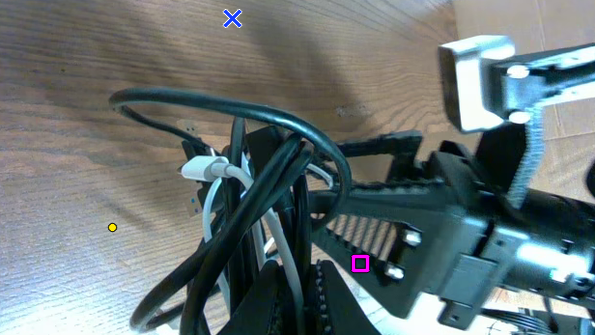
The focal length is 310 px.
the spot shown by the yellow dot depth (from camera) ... 0.255 meters
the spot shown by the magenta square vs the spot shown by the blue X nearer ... The spot shown by the magenta square
